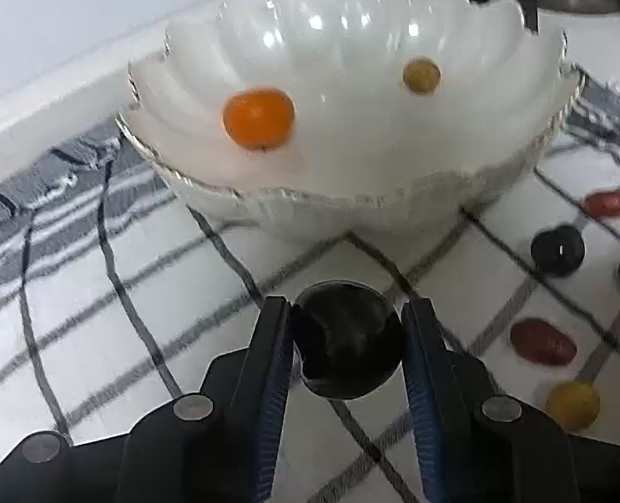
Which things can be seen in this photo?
There is a black gripper holding a dark round object, a scalloped white bowl with an orange and a yellowish item in it, and dark, red and yellow items lying on a cloth.

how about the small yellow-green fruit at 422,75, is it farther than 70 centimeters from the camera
No.

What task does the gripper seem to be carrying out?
It seems to be picking up small round items and putting them in a bowl.

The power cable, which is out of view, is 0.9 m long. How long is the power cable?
0.9 m

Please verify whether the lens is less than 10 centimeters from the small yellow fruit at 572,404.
No.

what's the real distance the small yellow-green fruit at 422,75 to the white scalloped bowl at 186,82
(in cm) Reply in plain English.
About 17.2 centimeters, straight-line.

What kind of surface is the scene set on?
It is set on a white cloth with a dark checked pattern.

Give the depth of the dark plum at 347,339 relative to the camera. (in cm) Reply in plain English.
About 11.6 centimeters.

